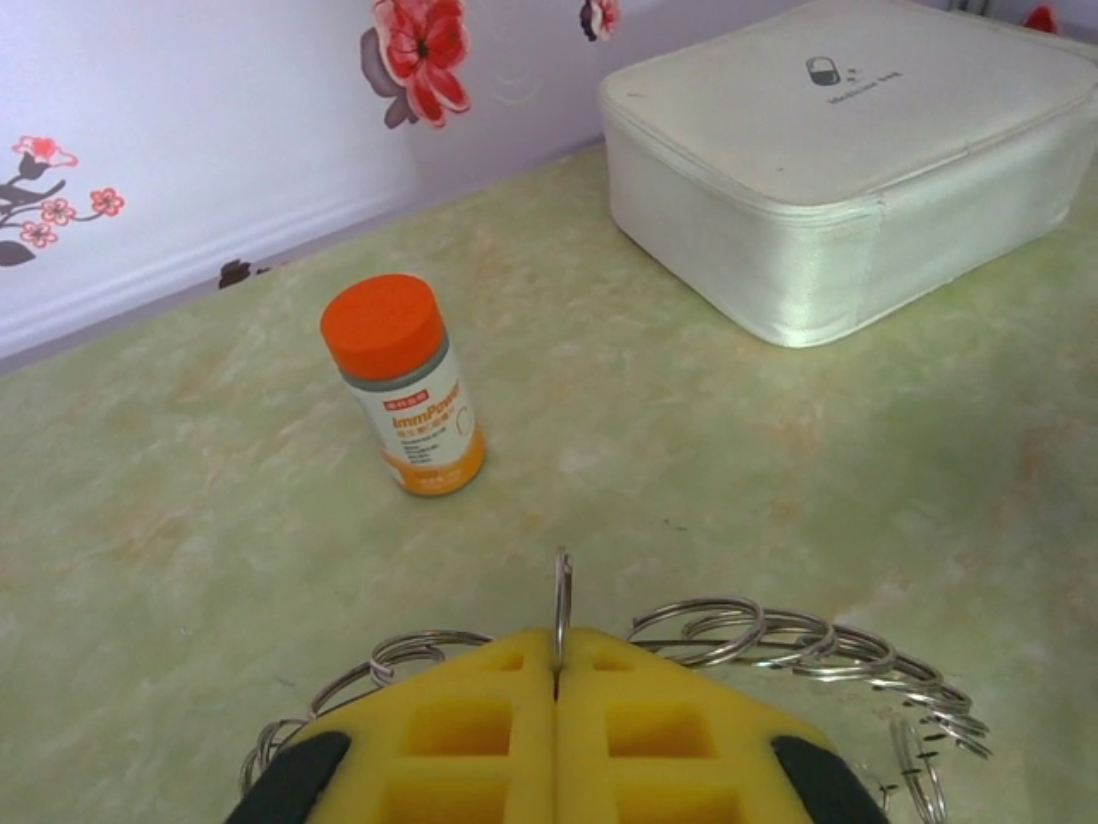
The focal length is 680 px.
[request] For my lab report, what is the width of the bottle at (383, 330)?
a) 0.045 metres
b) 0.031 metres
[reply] a
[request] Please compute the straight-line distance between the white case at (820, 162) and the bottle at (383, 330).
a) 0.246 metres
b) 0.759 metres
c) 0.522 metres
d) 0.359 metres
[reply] a
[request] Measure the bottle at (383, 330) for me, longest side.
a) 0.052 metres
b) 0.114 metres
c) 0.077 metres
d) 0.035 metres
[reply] b
